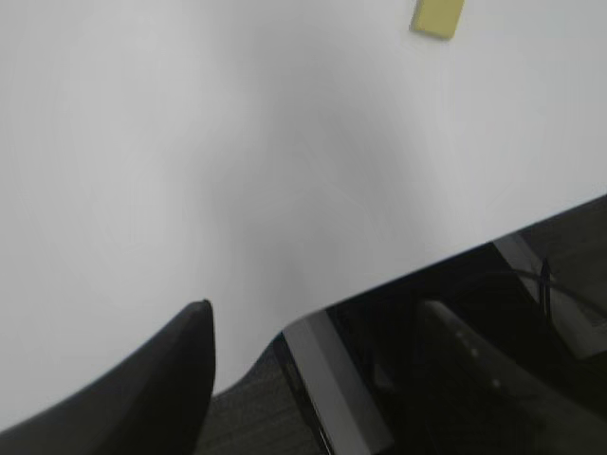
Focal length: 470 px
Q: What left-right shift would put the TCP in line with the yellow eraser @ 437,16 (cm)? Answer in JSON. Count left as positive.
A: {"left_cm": -6}
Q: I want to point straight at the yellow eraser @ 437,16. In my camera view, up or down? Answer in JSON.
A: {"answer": "up"}
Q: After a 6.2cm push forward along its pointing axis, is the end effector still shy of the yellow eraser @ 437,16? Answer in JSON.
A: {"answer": true}
